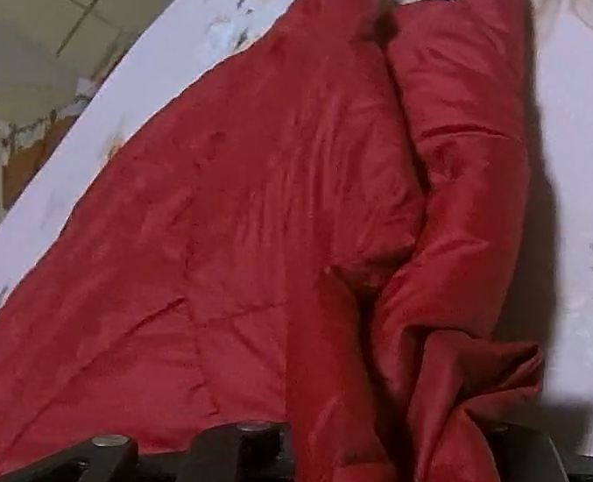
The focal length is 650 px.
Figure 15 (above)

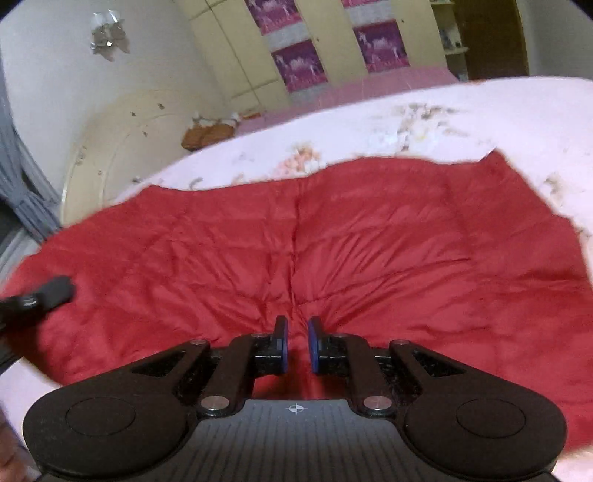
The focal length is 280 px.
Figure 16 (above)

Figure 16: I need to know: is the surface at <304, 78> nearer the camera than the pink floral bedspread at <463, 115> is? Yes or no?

No.

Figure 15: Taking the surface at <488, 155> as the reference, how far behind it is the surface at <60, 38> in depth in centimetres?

237.8 centimetres.

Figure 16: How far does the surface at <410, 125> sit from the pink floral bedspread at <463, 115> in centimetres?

10.6 centimetres.

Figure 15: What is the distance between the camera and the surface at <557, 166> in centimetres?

21.1 centimetres.

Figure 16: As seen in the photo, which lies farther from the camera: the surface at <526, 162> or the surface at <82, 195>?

The surface at <82, 195>.

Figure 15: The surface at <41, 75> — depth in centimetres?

245.7 centimetres.

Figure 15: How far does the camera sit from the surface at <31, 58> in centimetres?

247.4 centimetres.

